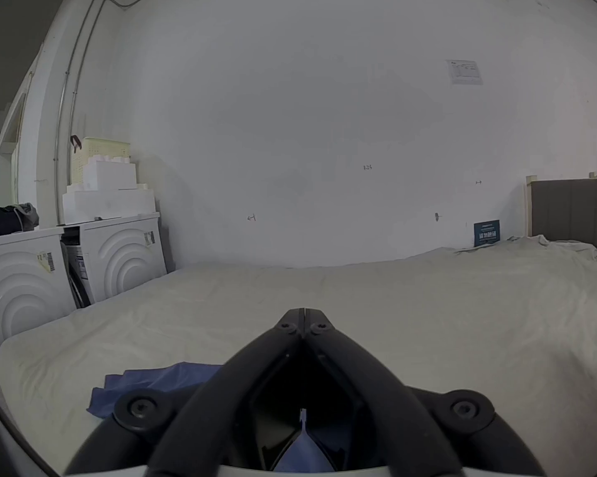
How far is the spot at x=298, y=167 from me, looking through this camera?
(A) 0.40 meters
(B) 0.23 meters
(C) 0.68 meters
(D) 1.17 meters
D
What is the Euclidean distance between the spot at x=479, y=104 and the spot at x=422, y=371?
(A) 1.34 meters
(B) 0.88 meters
A
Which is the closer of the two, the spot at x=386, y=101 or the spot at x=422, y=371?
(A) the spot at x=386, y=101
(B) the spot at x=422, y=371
B
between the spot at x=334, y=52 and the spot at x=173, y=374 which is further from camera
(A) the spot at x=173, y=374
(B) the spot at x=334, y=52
B
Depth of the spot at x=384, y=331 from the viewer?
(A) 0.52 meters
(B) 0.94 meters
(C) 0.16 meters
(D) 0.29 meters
A
